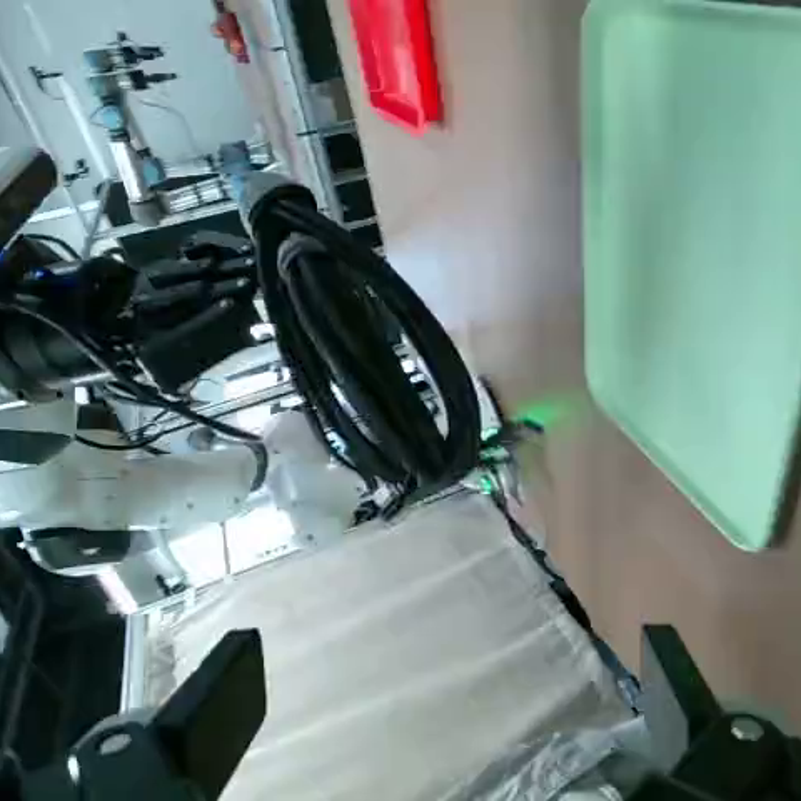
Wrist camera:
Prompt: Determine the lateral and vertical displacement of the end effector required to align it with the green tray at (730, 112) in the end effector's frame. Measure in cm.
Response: The gripper should go 15.3 cm right and 20.4 cm up.

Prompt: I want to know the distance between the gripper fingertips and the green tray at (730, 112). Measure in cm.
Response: Distance is 36.6 cm.

